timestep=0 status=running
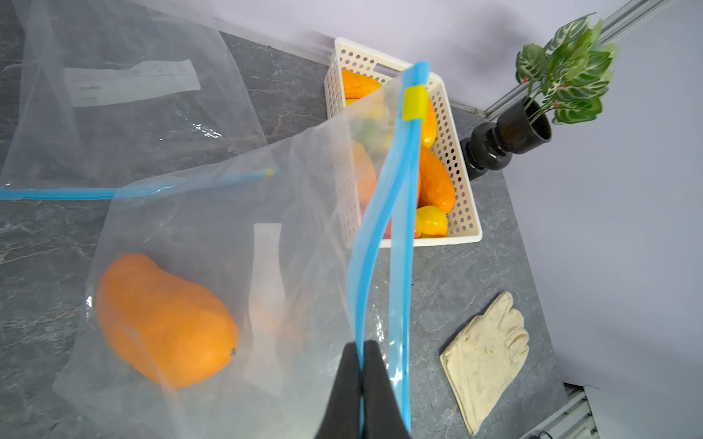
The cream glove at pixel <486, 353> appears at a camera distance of 47.3 cm.
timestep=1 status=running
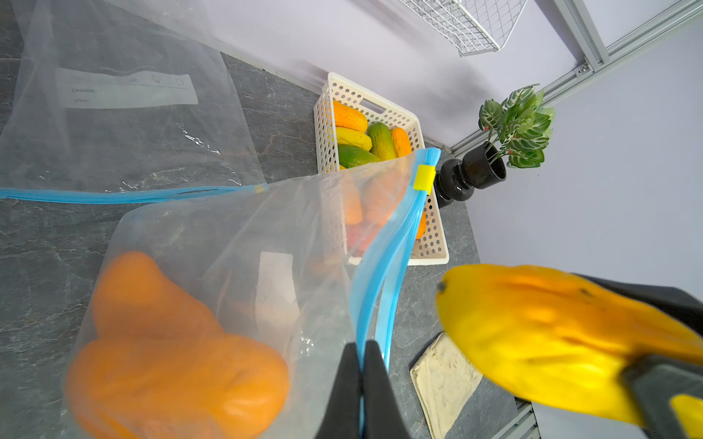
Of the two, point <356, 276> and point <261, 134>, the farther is point <261, 134>.
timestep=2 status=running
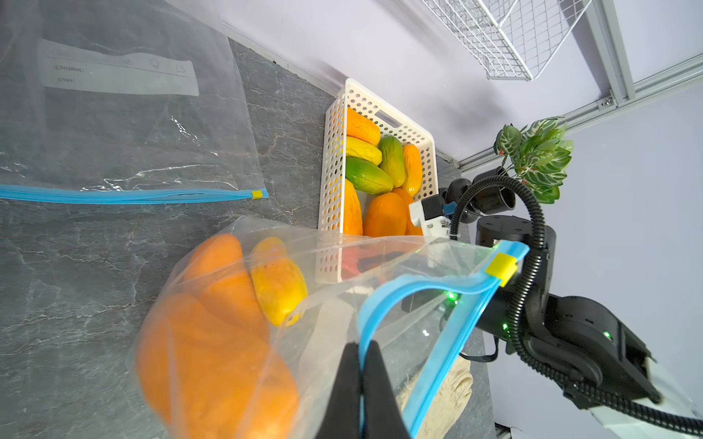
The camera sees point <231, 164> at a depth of 35.0 cm.
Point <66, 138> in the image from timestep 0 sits 28.1 cm from the camera.
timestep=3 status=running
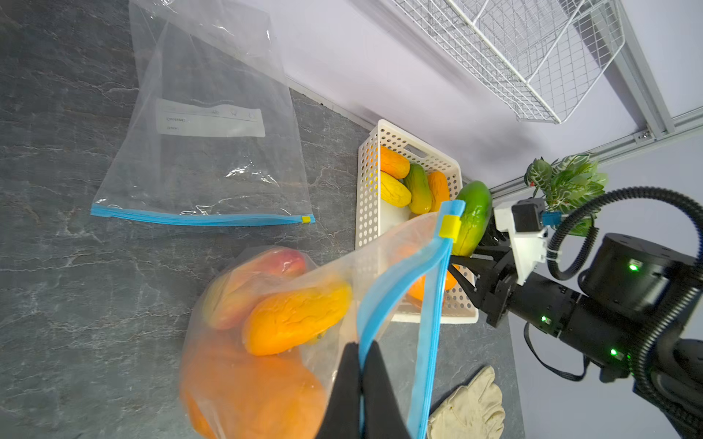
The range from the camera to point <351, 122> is 54.6 cm.
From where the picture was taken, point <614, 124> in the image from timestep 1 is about 57.2 cm away.
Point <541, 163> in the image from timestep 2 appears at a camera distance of 42.0 cm.
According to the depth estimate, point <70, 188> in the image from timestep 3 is 27.2 cm from the camera.
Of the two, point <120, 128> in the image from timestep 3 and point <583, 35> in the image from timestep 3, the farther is point <583, 35> in the image from timestep 3.
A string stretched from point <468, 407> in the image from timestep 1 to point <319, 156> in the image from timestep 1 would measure 57.3 cm.
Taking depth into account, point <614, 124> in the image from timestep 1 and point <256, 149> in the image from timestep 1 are 79.1 cm apart.
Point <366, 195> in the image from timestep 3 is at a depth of 46.0 cm.
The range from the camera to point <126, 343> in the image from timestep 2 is 25.0 cm.
